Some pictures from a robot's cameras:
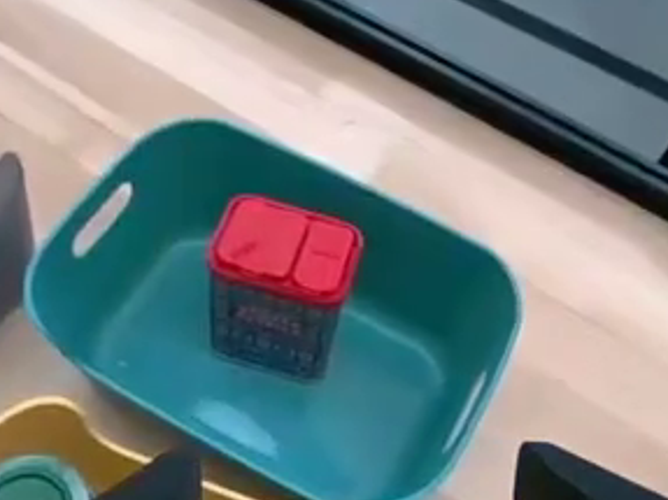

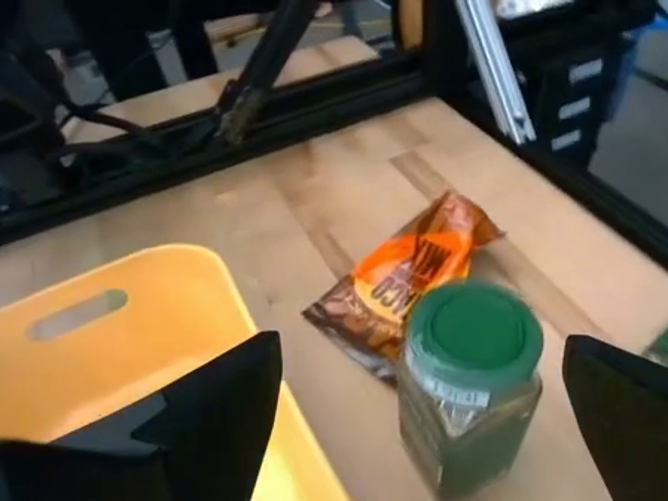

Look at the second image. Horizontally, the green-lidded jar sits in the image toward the right.
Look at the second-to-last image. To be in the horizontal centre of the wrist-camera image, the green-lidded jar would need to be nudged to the right.
